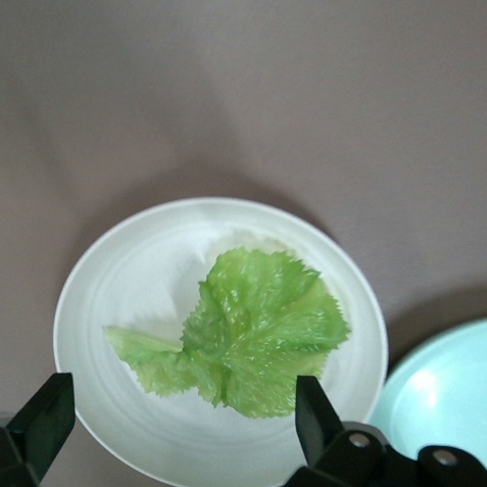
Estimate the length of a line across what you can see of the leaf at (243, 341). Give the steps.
Real span: about 14.7 cm
Edges: (161, 396), (326, 287)
Span in pixels = sqrt((326 - 161)^2 + (396 - 287)^2) = 198 px
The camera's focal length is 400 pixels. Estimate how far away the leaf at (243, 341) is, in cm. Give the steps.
Depth = focal length * real span / span in pixels = 400 * 14.7 / 198 = 29.7 cm
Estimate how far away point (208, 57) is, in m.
0.244
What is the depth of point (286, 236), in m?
0.253
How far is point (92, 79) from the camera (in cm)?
25.3
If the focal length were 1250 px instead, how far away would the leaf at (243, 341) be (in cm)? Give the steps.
Depth = focal length * real span / span in pixels = 1250 * 14.7 / 198 = 92.8 cm
